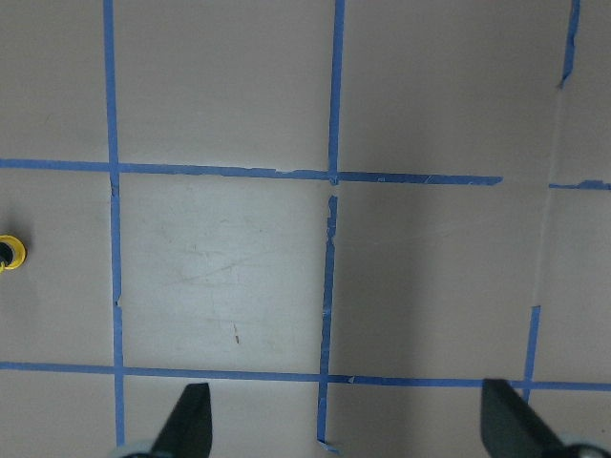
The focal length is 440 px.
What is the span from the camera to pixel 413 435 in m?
0.539

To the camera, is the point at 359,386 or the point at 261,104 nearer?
the point at 261,104

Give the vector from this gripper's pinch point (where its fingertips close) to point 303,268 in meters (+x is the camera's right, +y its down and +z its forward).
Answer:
(-0.018, -0.014, 0.345)

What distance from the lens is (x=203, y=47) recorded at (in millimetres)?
467

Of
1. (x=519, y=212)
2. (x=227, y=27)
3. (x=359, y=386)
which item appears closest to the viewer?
(x=227, y=27)

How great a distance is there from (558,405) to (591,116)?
33.9 cm

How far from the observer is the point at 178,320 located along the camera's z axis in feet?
1.692

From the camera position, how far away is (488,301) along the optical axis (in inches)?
20.11

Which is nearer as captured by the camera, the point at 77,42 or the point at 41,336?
the point at 77,42

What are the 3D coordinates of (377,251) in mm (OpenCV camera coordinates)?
(79, 23, 502)

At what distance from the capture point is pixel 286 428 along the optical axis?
0.538 metres

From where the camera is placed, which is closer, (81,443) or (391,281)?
(391,281)

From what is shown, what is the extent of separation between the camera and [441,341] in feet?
1.703

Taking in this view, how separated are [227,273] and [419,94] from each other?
0.289 meters

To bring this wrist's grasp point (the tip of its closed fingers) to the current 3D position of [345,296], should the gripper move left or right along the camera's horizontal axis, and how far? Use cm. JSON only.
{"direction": "right", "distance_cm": 3.0}

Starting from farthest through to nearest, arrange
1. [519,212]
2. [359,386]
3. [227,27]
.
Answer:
[359,386] > [519,212] > [227,27]

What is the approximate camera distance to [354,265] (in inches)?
19.87

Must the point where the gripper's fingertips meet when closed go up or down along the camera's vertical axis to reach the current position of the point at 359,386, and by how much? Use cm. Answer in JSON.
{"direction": "down", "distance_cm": 12.9}

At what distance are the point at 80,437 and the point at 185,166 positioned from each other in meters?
0.359

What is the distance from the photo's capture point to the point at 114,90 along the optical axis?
474mm

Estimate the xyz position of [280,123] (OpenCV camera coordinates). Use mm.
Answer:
(-30, -116, 479)

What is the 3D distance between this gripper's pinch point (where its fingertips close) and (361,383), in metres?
0.391

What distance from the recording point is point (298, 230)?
498 millimetres

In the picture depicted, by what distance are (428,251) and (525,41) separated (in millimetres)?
244

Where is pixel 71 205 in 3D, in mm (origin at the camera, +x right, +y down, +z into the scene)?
(-265, -28, 494)

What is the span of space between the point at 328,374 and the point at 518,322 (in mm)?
230

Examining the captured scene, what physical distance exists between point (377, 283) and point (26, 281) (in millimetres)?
404
